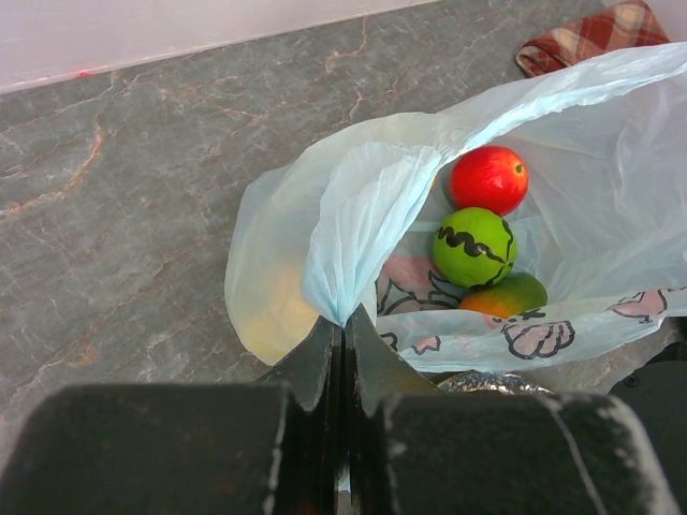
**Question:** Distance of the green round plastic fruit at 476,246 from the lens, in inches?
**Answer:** The green round plastic fruit at 476,246 sits about 15.8 inches away.

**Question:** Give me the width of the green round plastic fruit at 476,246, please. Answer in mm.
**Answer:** I'd say 79 millimetres.

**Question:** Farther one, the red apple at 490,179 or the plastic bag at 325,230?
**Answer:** That would be the red apple.

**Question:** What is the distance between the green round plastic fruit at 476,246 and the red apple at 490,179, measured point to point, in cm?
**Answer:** approx 7.6 centimetres

